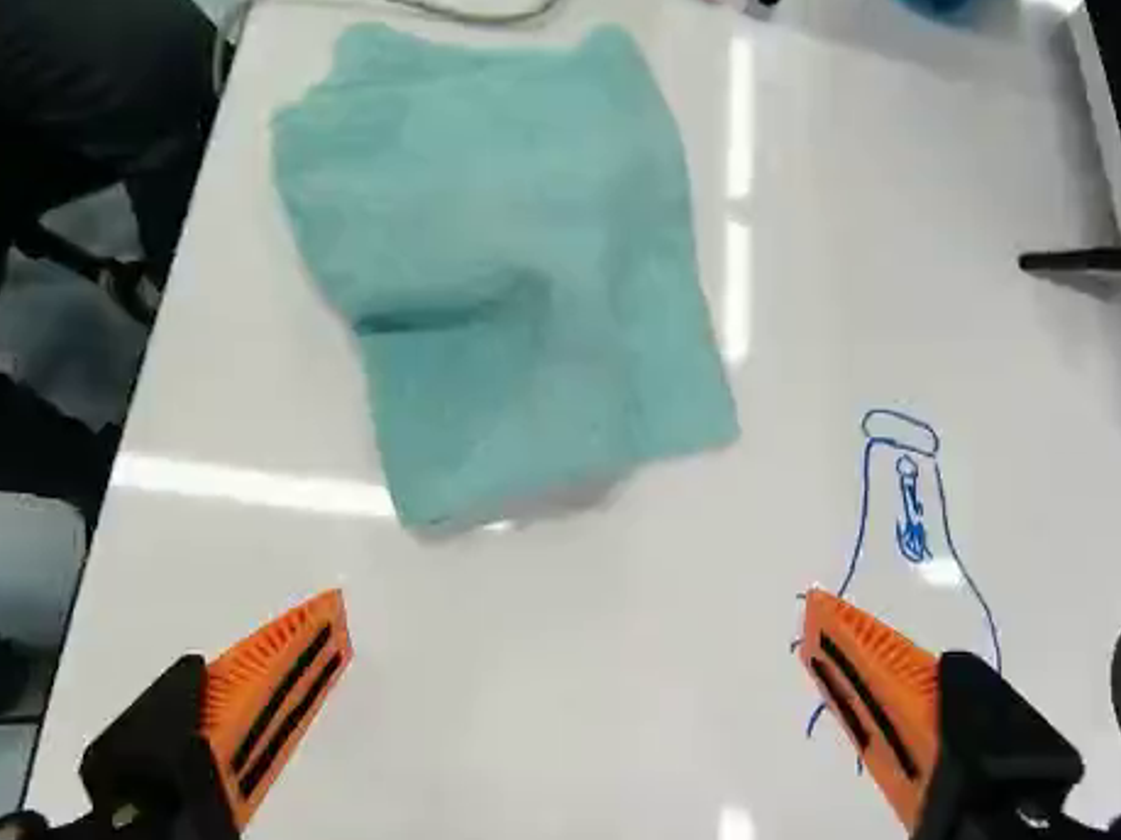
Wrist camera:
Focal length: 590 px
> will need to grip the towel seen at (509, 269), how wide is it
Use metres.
0.182 metres or so.
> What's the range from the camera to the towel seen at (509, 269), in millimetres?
It's 241 millimetres away.
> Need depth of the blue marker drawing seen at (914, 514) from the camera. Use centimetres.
Its depth is about 28.9 centimetres.
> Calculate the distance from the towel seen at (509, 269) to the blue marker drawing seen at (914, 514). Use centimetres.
22.7 centimetres or so.
